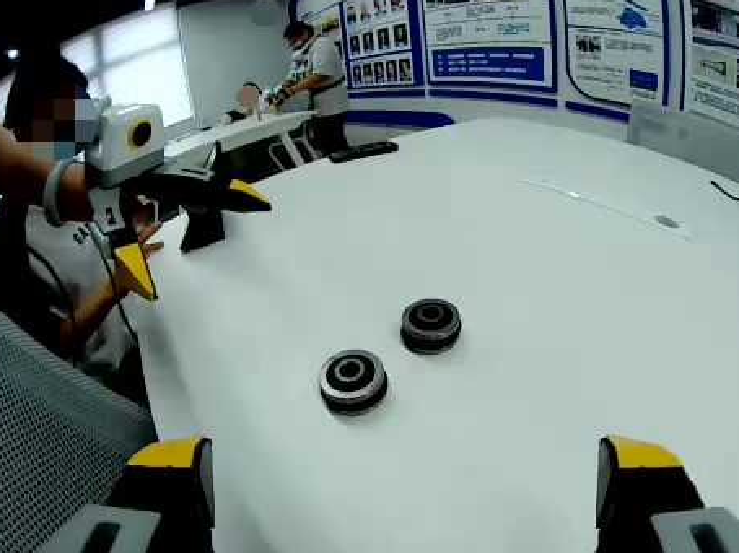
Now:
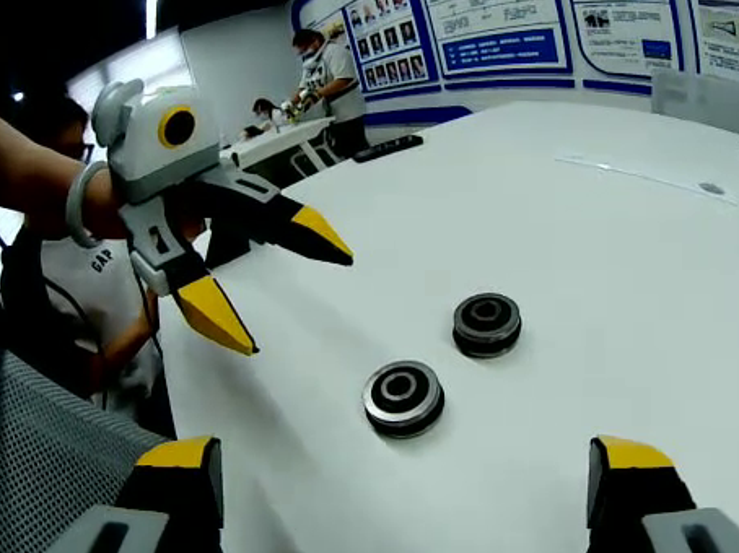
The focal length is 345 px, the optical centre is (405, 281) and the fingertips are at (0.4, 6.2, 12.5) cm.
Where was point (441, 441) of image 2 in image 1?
[384, 420]
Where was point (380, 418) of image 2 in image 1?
[332, 396]
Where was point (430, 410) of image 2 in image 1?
[375, 392]
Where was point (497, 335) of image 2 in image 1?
[438, 335]
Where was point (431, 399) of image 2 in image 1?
[376, 383]
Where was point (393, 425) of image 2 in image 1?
[342, 402]
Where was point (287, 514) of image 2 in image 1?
[247, 476]
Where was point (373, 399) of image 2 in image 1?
[327, 379]
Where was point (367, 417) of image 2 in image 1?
[321, 394]
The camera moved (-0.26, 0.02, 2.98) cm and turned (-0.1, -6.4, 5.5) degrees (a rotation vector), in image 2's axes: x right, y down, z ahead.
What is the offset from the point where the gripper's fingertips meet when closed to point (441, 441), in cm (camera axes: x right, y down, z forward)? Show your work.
Match in image 1: (384, 420)
Lens distortion: too large to triangulate
Depth ≈ 16.1 cm
Right of the camera ≈ 1.9 cm
Down from the camera ≈ 8.1 cm
From the fingertips = (right, down, depth) − fingertips = (1.9, 8.1, 16.1) − (0.4, 6.2, 12.5) = (1.5, 1.9, 3.6) cm
Would closing now pinch that exact spot? no
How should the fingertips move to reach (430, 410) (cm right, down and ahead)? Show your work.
Match in image 1: (375, 392)
Lens distortion: too large to triangulate
Depth ≈ 16.3 cm
Right of the camera ≈ 1.2 cm
Down from the camera ≈ 6.4 cm
From the fingertips = (right, down, depth) − fingertips = (1.2, 6.4, 16.3) − (0.4, 6.2, 12.5) = (0.8, 0.2, 3.8) cm
Would closing now pinch that exact spot? no
